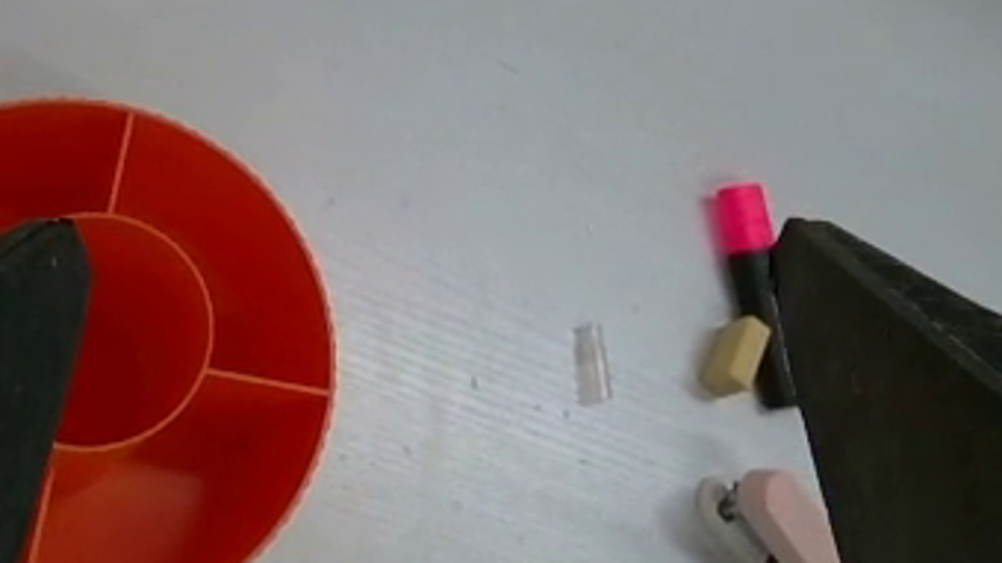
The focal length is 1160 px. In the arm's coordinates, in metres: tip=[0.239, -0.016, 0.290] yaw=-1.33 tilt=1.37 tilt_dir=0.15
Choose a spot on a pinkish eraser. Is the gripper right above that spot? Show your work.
Pinkish eraser: at (744, 225)
Spot straight below the gripper: (93, 512)
Gap right in the picture: about 0.275 m
Gap up in the picture: about 0.144 m
Picture right, in the arm's axes = (cos(yaw), sin(yaw)) = (cos(-1.33), sin(-1.33)) = (0.238, -0.971)
Picture up, in the arm's axes = (-sin(yaw), cos(yaw)) = (0.971, 0.238)
Move = gap right * picture right + gap up * picture up = 0.275 * (0.238, -0.971) + 0.144 * (0.971, 0.238) = (0.205, -0.233) m
Goal = tip + move = (0.239, -0.016) + (0.205, -0.233) = (0.444, -0.249) m
Length of the move = sqrt(0.205^2 + (-0.233)^2) = 0.310 m
Lined up (within 0.02 m)? 0.310 >= 0.02, so no
